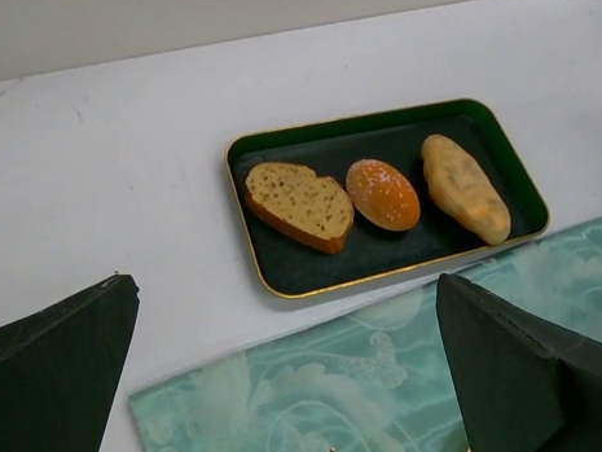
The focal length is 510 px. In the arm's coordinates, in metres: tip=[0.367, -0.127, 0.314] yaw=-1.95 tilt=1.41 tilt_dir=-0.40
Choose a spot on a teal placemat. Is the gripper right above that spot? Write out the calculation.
Teal placemat: at (357, 384)
Where the gripper would land: (249, 431)
Offset right in the image ≈ 0.091 m
Offset up in the image ≈ 0.039 m
Image right, in the arm's axes = (cos(yaw), sin(yaw)) = (cos(-1.95), sin(-1.95)) = (-0.370, -0.929)
Image up, in the arm's axes = (-sin(yaw), cos(yaw)) = (0.929, -0.370)
Move = offset right × image right + offset up × image up = 0.091 × (-0.370, -0.929) + 0.039 × (0.929, -0.370) = (0.003, -0.099) m
Goal = tip + move = (0.367, -0.127) + (0.003, -0.099) = (0.370, -0.226) m
Distance to move = √(0.003² + (-0.099)²) = 0.099 m
Lined up (within 0.02 m)? 0.099 ≥ 0.02, so no
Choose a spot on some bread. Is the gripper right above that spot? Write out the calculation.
Bread: at (461, 189)
Where the gripper would land: (249, 431)
Offset right in the image ≈ 0.194 m
Offset up in the image ≈ 0.215 m
Image right, in the arm's axes = (cos(yaw), sin(yaw)) = (cos(-1.95), sin(-1.95)) = (-0.370, -0.929)
Image up, in the arm's axes = (-sin(yaw), cos(yaw)) = (0.929, -0.370)
Move = offset right × image right + offset up × image up = 0.194 × (-0.370, -0.929) + 0.215 × (0.929, -0.370) = (0.128, -0.260) m
Goal = tip + move = (0.367, -0.127) + (0.128, -0.260) = (0.495, -0.387) m
Distance to move = √(0.128² + (-0.260)²) = 0.290 m
Lined up (within 0.02 m)? 0.290 ≥ 0.02, so no
